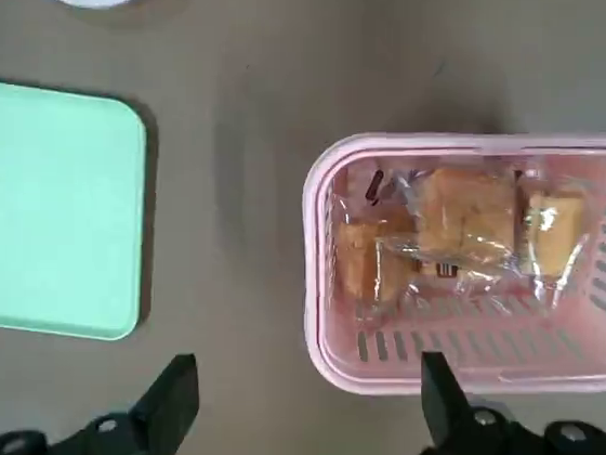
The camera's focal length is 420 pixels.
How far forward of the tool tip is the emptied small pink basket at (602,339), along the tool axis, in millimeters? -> Something like 212 millimeters.
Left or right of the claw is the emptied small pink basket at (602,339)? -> The emptied small pink basket at (602,339)? right.
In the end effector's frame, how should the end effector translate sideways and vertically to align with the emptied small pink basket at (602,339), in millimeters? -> You'd move 248 millimeters to the right and 86 millimeters down.
